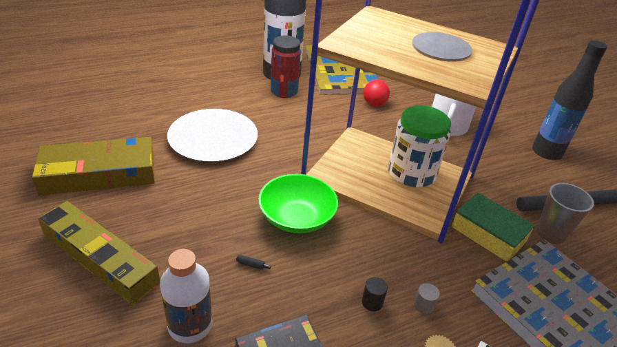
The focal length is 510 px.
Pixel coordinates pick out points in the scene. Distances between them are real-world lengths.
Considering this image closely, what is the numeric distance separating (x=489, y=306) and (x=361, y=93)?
572 millimetres

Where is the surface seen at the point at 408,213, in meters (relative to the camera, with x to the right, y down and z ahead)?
(0.164, 0.066, 0.832)

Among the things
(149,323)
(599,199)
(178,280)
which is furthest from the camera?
(599,199)

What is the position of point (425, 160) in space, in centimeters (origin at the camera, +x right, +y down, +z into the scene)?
(19.3, -2.1, 83.9)

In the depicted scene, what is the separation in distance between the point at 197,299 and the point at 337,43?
402 millimetres

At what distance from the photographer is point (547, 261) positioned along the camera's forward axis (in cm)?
76.1

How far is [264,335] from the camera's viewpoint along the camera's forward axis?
589mm

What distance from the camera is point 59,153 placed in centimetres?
84.2

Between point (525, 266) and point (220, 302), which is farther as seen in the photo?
point (525, 266)

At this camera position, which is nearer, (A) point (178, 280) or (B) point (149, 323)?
(A) point (178, 280)

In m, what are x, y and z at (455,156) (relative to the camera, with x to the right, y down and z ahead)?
(0.284, -0.033, 0.984)

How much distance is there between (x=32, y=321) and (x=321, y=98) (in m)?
0.69

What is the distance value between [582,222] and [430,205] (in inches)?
10.43

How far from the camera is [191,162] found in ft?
2.99

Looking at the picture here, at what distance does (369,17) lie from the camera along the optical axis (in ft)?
2.67

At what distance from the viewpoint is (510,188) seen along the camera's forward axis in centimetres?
92.1

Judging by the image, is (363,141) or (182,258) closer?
(182,258)

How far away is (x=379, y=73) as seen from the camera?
69.7cm

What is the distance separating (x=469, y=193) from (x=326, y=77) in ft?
1.41

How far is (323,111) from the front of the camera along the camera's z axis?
1.07 m

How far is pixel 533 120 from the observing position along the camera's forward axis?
1.11 metres

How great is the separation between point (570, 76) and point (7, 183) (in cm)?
98.8

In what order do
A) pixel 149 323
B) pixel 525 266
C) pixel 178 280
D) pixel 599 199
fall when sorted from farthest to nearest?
1. pixel 599 199
2. pixel 525 266
3. pixel 149 323
4. pixel 178 280
